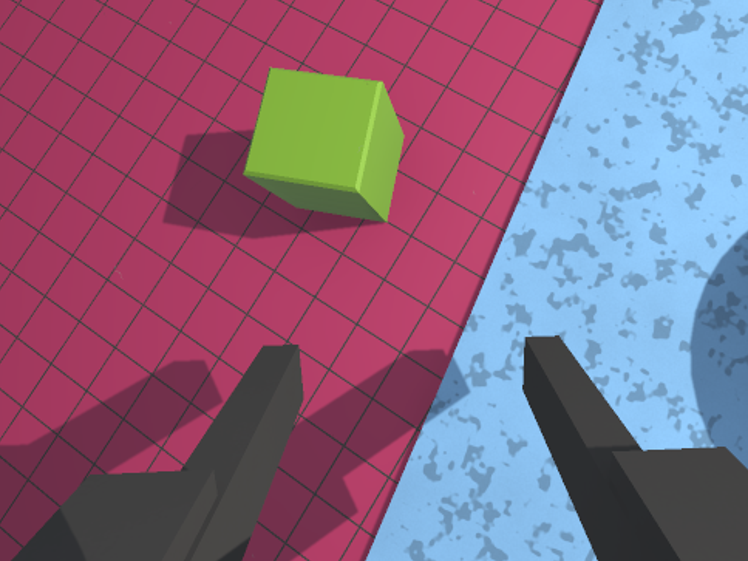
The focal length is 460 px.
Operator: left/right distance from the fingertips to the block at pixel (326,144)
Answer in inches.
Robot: 1.0 in left or so.
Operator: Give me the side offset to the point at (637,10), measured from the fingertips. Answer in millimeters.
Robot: 90 mm right, more or less.
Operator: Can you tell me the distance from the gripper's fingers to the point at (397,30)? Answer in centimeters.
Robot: roughly 13.9 cm
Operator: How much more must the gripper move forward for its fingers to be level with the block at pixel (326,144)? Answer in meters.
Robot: 0.021 m more.
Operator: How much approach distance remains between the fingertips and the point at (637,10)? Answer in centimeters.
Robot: About 7.2 cm.
